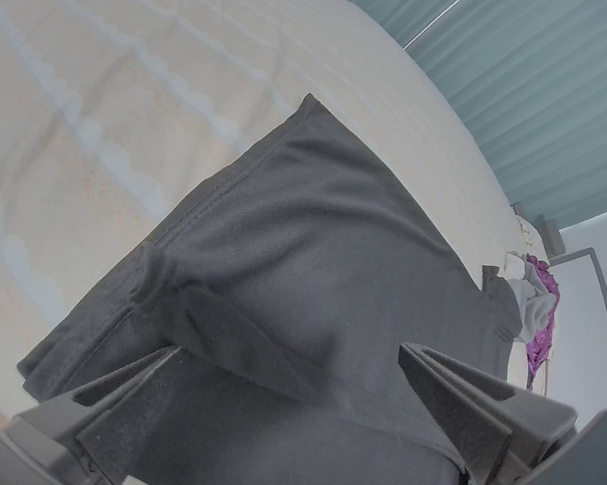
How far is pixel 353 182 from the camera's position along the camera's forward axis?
7.77 inches

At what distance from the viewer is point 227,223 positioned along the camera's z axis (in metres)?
0.128

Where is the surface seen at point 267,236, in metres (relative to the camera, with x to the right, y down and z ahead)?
(-0.022, -0.004, 0.138)

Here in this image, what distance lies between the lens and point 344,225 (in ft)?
0.577

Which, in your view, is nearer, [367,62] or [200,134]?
[200,134]

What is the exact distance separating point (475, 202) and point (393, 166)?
0.373 meters

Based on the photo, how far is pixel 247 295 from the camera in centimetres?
12.1

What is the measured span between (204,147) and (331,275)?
4.90 inches

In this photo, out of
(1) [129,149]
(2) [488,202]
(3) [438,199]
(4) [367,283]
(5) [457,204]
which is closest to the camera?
(1) [129,149]

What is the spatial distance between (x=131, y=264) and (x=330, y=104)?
252 millimetres

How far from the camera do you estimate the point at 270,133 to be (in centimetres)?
17.1

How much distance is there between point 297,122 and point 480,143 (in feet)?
5.261

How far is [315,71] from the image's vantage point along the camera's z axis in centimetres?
25.1

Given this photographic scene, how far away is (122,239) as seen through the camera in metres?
0.099

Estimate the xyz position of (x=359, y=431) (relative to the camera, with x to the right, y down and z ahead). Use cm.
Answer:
(4.0, 13.3, 12.9)

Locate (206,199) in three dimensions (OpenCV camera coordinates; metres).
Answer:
(-0.058, -0.026, 0.127)

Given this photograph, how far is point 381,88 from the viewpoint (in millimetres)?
363

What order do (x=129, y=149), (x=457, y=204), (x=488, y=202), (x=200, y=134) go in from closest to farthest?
(x=129, y=149)
(x=200, y=134)
(x=457, y=204)
(x=488, y=202)

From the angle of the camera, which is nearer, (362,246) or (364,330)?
(364,330)

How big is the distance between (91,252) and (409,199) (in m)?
0.286

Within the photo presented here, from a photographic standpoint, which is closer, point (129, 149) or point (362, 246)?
point (129, 149)

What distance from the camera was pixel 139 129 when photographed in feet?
0.383
